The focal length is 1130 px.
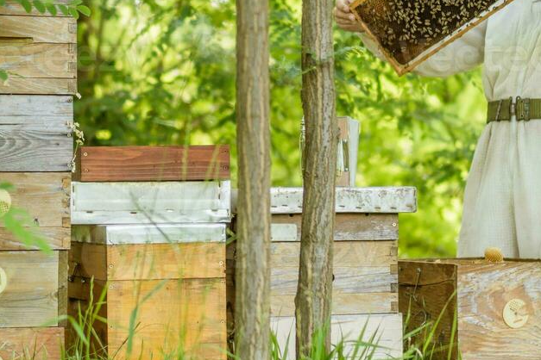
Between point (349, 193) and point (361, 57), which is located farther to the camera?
point (361, 57)

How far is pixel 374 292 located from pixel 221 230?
562mm

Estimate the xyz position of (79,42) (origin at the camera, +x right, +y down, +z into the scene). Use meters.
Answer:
(-1.26, -0.91, 7.36)

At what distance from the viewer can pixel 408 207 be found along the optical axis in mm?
3509

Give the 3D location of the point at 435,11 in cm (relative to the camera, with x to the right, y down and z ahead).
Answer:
(54, -55, 373)

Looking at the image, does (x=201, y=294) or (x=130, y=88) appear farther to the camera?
(x=130, y=88)

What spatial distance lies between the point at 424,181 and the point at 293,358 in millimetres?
3871

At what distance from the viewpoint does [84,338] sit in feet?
9.76

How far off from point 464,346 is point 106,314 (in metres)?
1.02

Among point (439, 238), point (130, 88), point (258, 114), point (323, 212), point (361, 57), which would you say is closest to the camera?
point (258, 114)

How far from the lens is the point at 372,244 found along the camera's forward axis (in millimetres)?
3482

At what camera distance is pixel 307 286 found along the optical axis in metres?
3.05

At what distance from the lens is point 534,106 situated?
385cm

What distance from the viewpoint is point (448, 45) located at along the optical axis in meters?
4.04

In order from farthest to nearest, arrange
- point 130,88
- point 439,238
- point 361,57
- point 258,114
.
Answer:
point 439,238 → point 130,88 → point 361,57 → point 258,114

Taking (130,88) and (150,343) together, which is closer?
(150,343)

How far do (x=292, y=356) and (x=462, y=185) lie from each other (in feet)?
13.4

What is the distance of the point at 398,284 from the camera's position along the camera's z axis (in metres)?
3.64

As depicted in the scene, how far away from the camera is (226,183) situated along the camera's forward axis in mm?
3269

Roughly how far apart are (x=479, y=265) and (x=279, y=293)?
0.59 m

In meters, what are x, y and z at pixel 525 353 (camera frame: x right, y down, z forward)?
(0.74, 0.50, 3.42)

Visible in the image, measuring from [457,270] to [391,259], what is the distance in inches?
10.2

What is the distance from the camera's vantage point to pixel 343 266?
3461 millimetres
